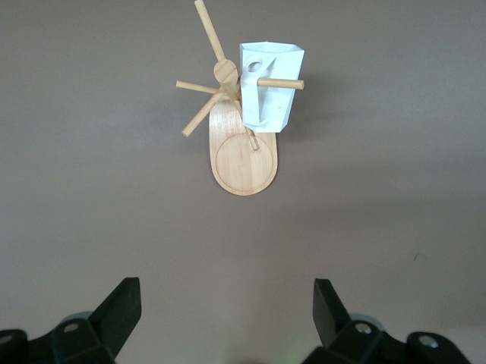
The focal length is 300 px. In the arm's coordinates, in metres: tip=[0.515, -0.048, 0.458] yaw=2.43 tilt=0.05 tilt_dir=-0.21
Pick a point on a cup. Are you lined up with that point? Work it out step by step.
Cup: at (265, 90)
Spot straight below the gripper: (250, 190)
Gap right in the image: about 0.028 m
Gap up in the image: about 0.155 m
Image right, in the arm's axes = (cos(yaw), sin(yaw)) = (cos(2.43), sin(2.43)) = (-0.757, 0.653)
Image up, in the arm's axes = (-sin(yaw), cos(yaw)) = (-0.653, -0.757)
Move = gap right * image right + gap up * image up = 0.028 * (-0.757, 0.653) + 0.155 * (-0.653, -0.757) = (-0.122, -0.099) m
New position = tip + move = (0.515, -0.048) + (-0.122, -0.099) = (0.393, -0.147) m
Length of the move = sqrt((-0.122)^2 + (-0.099)^2) = 0.157 m
Lined up (within 0.02 m)? 0.157 >= 0.02, so no
